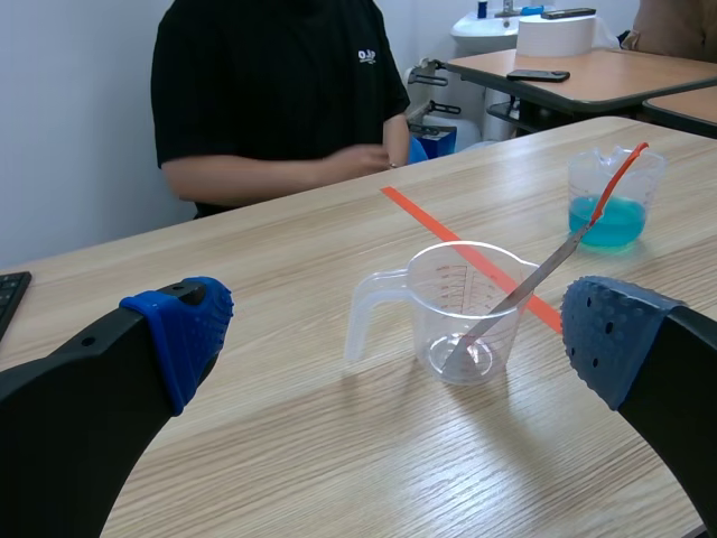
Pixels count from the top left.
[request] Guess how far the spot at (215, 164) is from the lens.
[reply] Roughly 0.737 m
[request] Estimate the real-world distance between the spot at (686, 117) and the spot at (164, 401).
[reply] Roughly 1.009 m
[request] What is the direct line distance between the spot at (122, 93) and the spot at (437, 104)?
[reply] Roughly 2.492 m
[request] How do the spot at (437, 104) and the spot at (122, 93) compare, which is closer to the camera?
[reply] The spot at (122, 93)
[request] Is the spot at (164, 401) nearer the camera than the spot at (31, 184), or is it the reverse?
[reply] The spot at (164, 401)
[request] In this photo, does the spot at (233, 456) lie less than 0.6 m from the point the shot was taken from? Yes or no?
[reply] Yes
